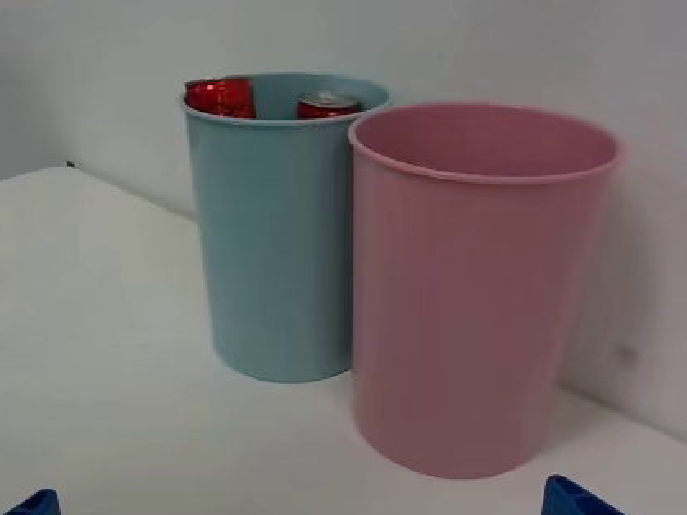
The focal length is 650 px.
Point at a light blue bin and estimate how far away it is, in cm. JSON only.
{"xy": [272, 210], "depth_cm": 46.3}
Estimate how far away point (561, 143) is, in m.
0.429
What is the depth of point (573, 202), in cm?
34.6
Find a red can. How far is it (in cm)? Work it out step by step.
Position in the image: (227, 97)
Opposite edges: (186, 97), (253, 97)
Size in pixels = 253 - 186 = 67 px
Actual size ≈ 5.0 cm
Depth = focal length · actual size / size in pixels = 650 · 5.0 / 67 = 48.5 cm
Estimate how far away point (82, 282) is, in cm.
70.7
